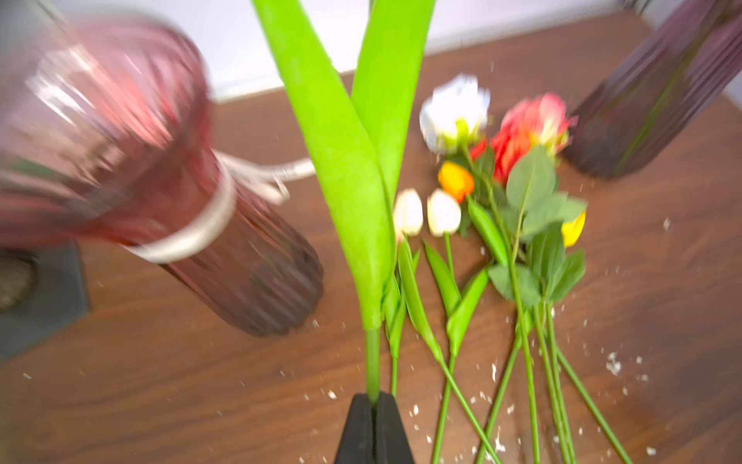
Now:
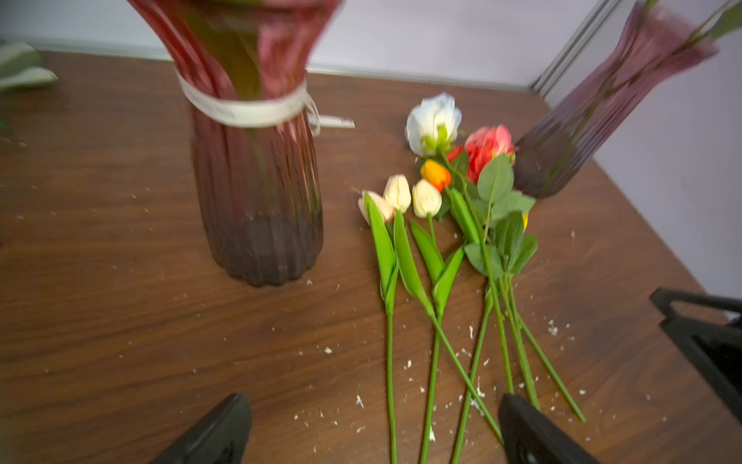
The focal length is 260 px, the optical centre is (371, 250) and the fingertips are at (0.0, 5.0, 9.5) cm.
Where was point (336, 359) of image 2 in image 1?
[339, 404]
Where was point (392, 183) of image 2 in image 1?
[399, 203]
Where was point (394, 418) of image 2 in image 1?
out of view
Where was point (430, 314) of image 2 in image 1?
[437, 358]
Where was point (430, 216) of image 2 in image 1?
[447, 235]
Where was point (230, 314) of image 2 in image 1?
[246, 360]
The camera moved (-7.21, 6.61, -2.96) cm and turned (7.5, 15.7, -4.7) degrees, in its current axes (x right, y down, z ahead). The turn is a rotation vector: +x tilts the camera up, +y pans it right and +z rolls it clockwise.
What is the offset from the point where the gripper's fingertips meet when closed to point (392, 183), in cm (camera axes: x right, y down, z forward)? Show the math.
Match in image 1: (399, 203)
Lens distortion: small
Without the rotation = (399, 203) rotated by (-7.5, -15.7, 4.7) degrees = (330, 237)
Shift in x = 330 - 392 = -62 px
Pixels from centre = 330 - 371 = -41 px
Depth = (focal length · move right - pixels from centre · move ahead) / shift = (260 · (-7.21) - (-41) · (-2.96)) / (-62) = (-1874.6 - 121.36) / (-62) = -1995.96 / (-62) = 32.2 cm
Right of the camera ≈ 2.6 cm
Down from the camera ≈ -7.7 cm
From the fingertips = (right, down, depth) - fingertips = (2.6, -7.7, 32.2) - (0.0, 5.0, 9.5) = (2.6, -12.7, 22.7) cm
Is that point where the fingertips would close? no
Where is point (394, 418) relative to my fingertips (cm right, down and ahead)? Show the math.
Match in image 1: out of view, so can't triangulate
Estimated depth ≈ 22.7 cm
Right of the camera ≈ 2.0 cm
Down from the camera ≈ 13.6 cm
From the fingertips = (right, down, depth) - fingertips = (2.0, 13.6, 22.7) - (0.0, 5.0, 9.5) = (2.0, 8.6, 13.2) cm
Is that point where the fingertips would close? no
